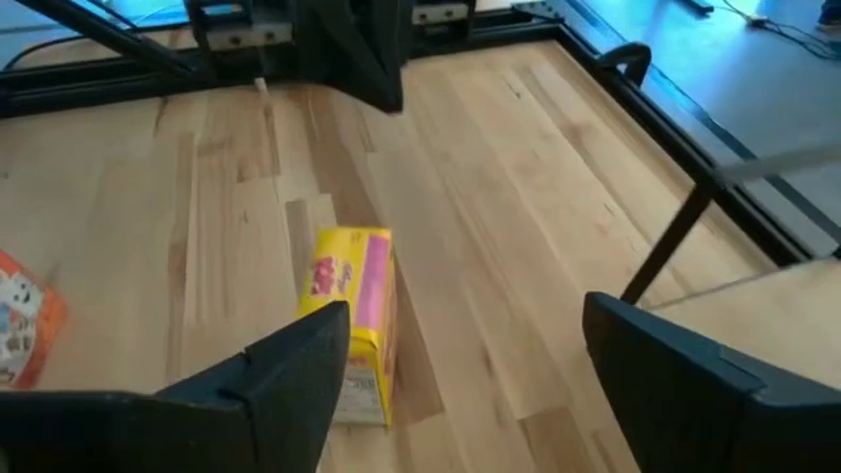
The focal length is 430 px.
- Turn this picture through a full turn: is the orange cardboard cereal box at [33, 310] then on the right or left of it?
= left
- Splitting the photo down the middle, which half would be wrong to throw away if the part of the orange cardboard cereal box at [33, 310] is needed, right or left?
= left
